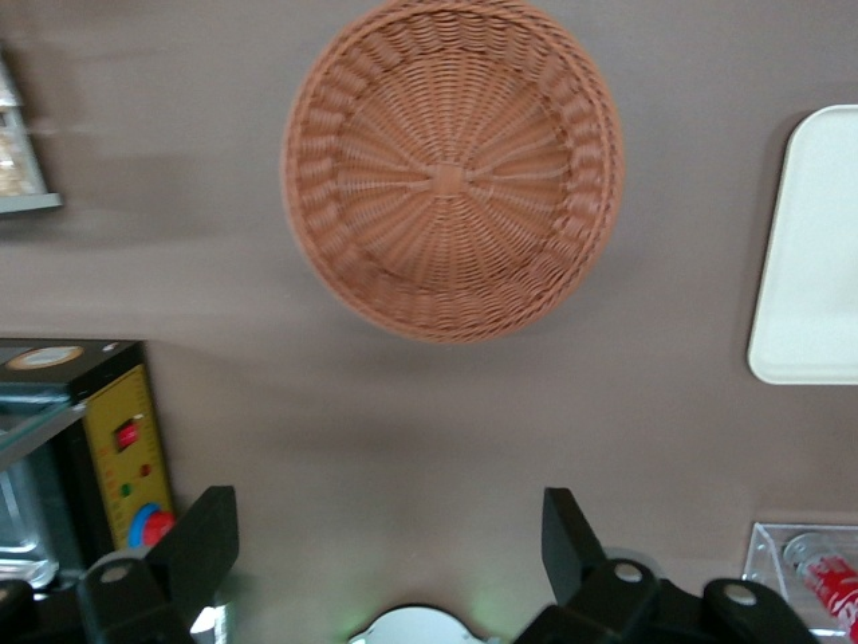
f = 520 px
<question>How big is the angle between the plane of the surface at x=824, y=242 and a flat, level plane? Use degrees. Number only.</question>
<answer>1</answer>
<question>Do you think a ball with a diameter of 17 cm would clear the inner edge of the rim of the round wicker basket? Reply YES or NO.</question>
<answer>YES</answer>
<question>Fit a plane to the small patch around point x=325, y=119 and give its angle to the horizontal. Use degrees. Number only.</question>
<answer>56</answer>
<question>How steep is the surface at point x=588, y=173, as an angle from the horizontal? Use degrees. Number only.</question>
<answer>60</answer>
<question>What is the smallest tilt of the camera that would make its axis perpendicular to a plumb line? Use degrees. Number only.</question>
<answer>71</answer>
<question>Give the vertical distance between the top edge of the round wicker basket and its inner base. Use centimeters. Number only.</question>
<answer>5</answer>
